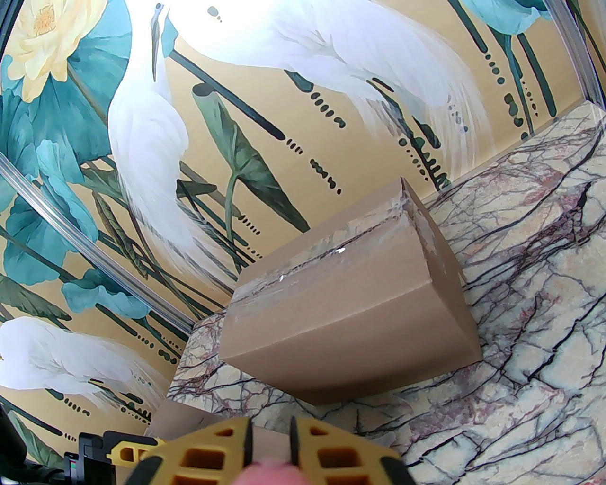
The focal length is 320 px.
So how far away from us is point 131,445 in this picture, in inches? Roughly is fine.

I'd say 6 in.

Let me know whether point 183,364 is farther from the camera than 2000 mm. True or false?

false

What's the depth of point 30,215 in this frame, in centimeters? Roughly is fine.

I'd estimate 69 cm.

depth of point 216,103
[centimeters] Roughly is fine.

Maybe 49 cm.

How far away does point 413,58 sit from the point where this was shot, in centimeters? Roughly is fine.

About 37 cm from the camera.

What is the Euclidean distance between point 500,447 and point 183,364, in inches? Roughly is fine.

Close to 29 in.

